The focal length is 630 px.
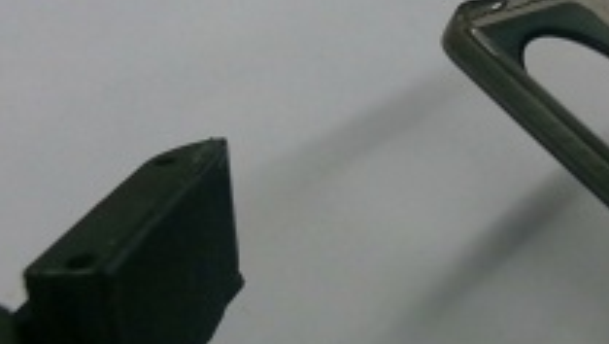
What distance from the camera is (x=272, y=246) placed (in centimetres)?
22.5

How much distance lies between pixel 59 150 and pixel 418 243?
13.9 centimetres

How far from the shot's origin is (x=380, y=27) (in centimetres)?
29.2

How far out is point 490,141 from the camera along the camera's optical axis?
0.246 m

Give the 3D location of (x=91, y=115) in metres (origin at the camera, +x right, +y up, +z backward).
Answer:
(-0.082, 0.023, -0.269)

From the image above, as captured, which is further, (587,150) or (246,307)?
(246,307)

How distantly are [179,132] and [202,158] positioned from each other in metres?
0.170

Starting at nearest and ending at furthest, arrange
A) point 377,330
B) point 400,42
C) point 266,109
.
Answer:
point 377,330
point 266,109
point 400,42

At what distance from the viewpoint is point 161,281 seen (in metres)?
0.081

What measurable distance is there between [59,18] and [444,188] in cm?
19.3

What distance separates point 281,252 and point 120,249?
151 mm

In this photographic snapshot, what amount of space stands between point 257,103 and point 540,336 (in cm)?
14.3

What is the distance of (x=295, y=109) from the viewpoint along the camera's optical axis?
0.865ft

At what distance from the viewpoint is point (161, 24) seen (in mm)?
301

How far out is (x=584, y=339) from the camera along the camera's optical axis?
19.4 centimetres

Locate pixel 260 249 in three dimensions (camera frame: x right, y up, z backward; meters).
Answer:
(-0.014, -0.026, -0.224)

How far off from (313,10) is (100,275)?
0.249 m

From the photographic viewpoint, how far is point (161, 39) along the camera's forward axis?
0.295m

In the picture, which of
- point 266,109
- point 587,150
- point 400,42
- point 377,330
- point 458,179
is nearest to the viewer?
point 587,150

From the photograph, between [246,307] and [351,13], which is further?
[351,13]

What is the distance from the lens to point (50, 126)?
0.266 meters

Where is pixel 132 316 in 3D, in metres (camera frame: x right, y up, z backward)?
(-0.018, -0.016, -0.075)

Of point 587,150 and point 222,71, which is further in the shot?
point 222,71
